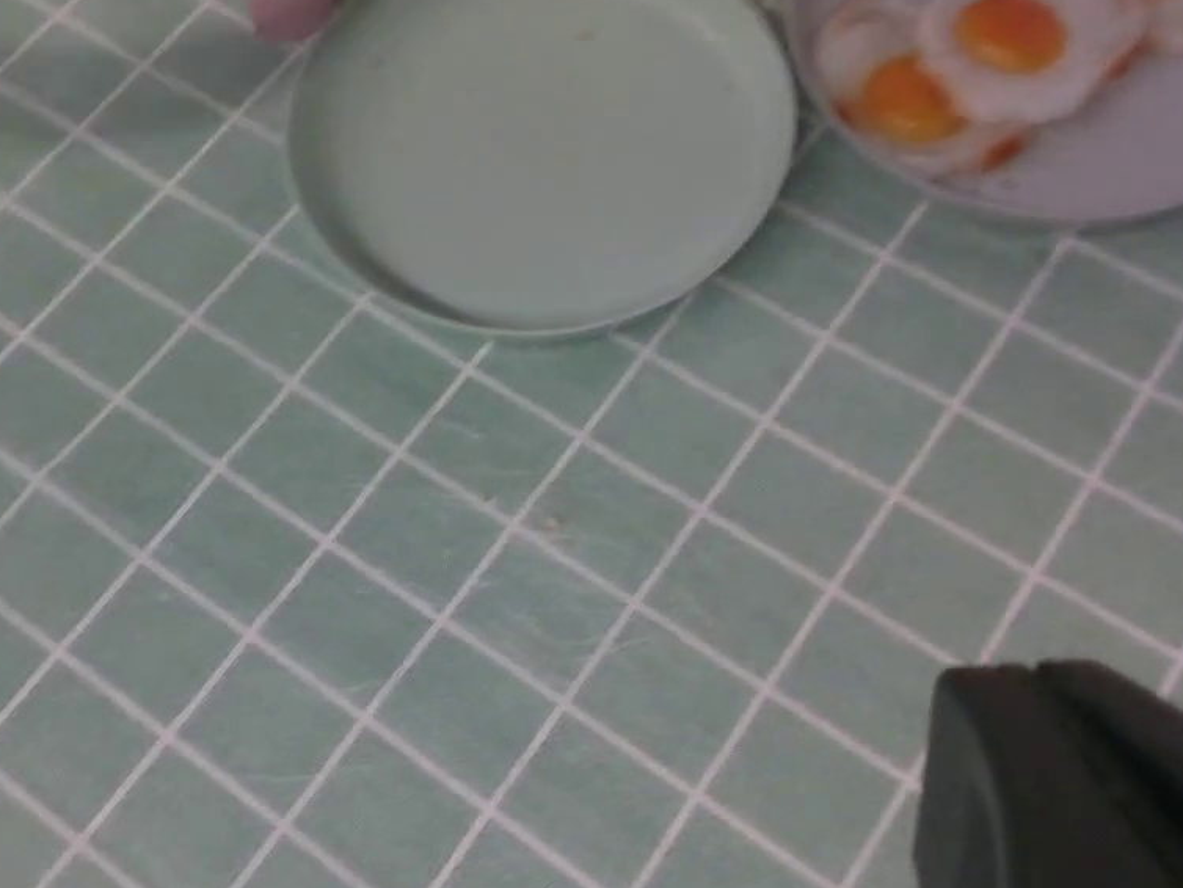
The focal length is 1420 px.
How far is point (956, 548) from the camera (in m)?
0.455
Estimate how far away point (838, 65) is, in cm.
53.5
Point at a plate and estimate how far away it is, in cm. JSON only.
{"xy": [543, 116], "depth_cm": 54.4}
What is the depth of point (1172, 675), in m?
0.430
